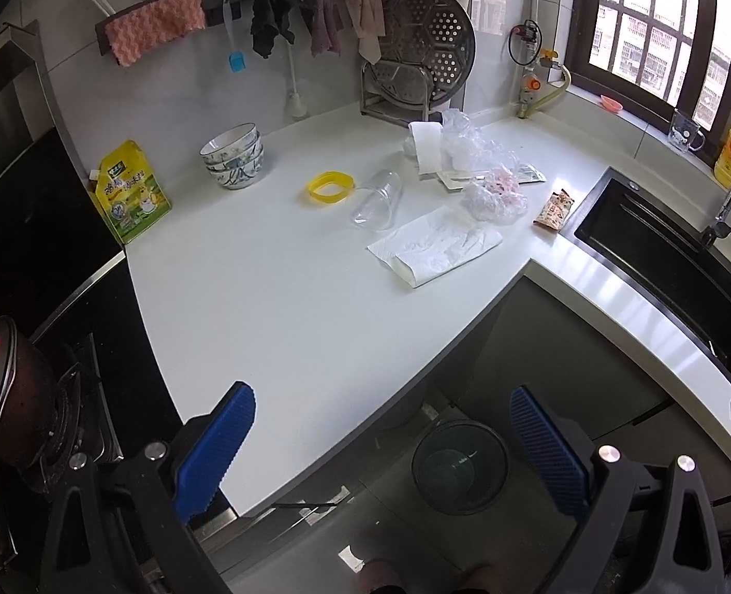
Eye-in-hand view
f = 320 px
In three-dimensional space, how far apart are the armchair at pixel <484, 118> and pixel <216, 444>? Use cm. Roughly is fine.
Not in this picture

Depth reading at pixel <403, 235>? Use cm. Roughly is fine.
45 centimeters

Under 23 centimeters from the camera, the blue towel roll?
Not in view

Find the steamer tray and give the pixel.
<427, 50>

Locate a green pouch with one point.
<130, 191>

Give a pixel on a white bench, and its distance along the optical axis in cm.
<279, 311>, 38 centimeters

